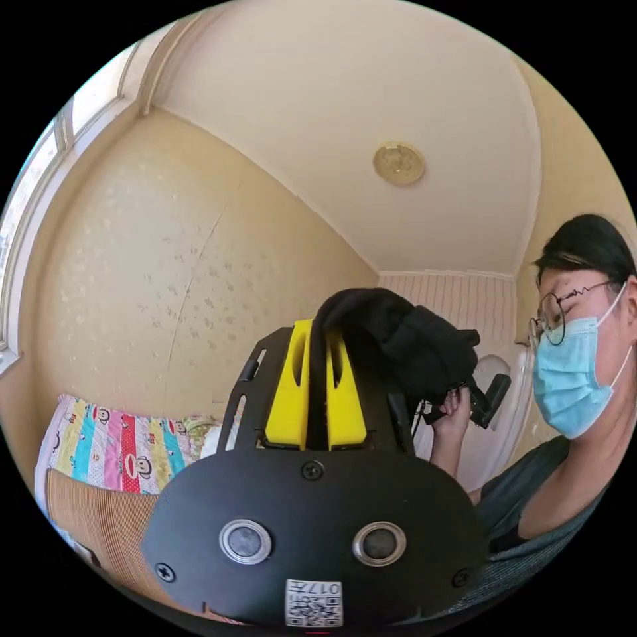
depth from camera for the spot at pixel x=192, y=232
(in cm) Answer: It's 127.8 cm away.
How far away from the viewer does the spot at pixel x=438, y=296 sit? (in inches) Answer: The spot at pixel x=438, y=296 sits about 101.8 in away.
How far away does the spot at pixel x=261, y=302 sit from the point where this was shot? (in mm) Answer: 1858 mm.
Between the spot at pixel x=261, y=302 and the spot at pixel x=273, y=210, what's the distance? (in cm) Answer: It comes to 104.6 cm.
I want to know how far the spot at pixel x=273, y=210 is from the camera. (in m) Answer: 1.816 m or so.
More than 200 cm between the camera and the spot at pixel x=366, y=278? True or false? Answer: true
